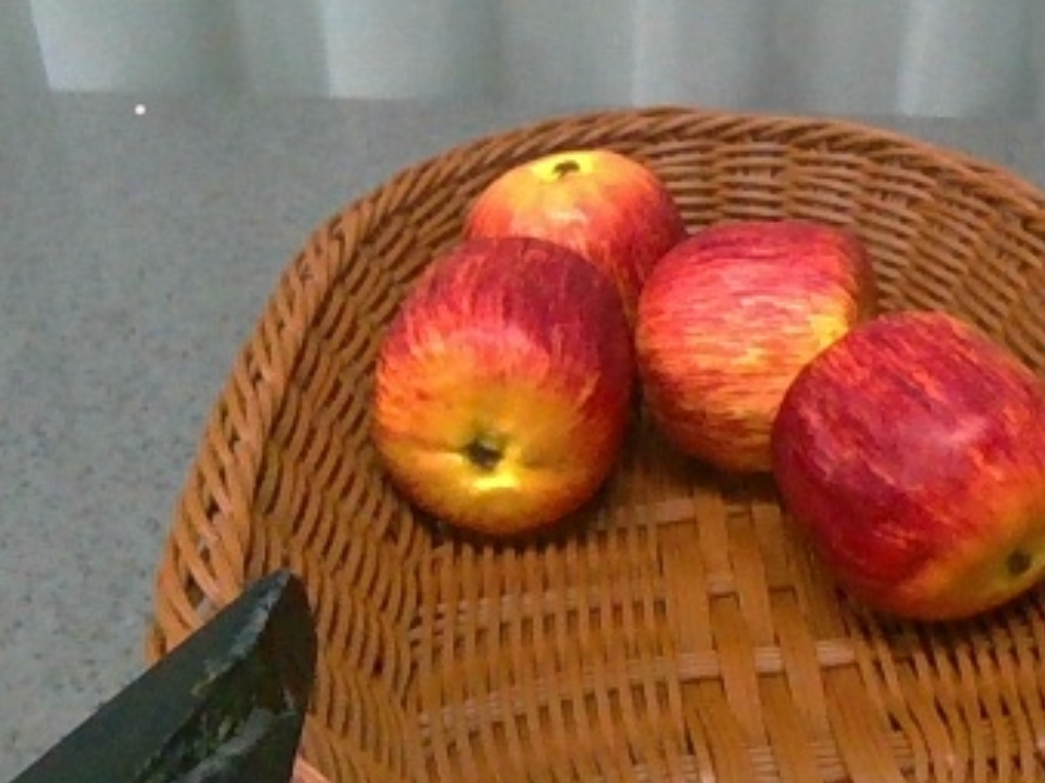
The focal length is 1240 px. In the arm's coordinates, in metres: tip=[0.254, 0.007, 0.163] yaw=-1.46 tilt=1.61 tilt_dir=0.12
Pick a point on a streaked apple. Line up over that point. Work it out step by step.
Streaked apple: at (935, 470)
Spot straight below the gripper: below the picture
Offset right in the picture ≈ 0.045 m
Offset up in the picture ≈ 0.139 m
Picture right, in the arm's axes = (cos(yaw), sin(yaw)) = (cos(-1.46), sin(-1.46)) = (0.111, -0.994)
Picture up, in the arm's axes = (-sin(yaw), cos(yaw)) = (0.994, 0.111)
Move = offset right · picture right + offset up · picture up = 0.045 · (0.111, -0.994) + 0.139 · (0.994, 0.111) = (0.143, -0.029) m
Goal = tip + move = (0.254, 0.007) + (0.143, -0.029) = (0.397, -0.022) m
Length of the move = √(0.143² + (-0.029)²) = 0.146 m
Lined up already (within 0.02 m)? 0.146 ≥ 0.02, so no
